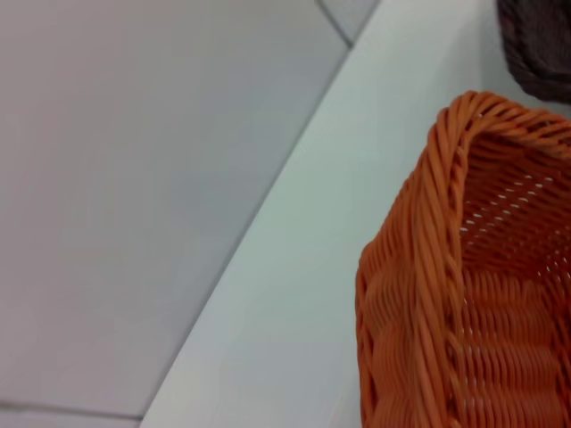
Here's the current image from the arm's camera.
Please tell me the depth of the surface at column 318, row 279 as seen from the camera.
Options: 297 mm | 491 mm | 109 mm | 180 mm
491 mm
Give me the range from the camera to the surface at column 419, row 23.
Options: 526 mm | 1001 mm
526 mm
What depth would a depth sensor at the camera report for the surface at column 86, row 263?
Options: 1909 mm | 950 mm | 472 mm | 235 mm
472 mm
Is it more than 400 mm from the camera to the surface at column 124, row 208?
Options: Yes | No
Yes
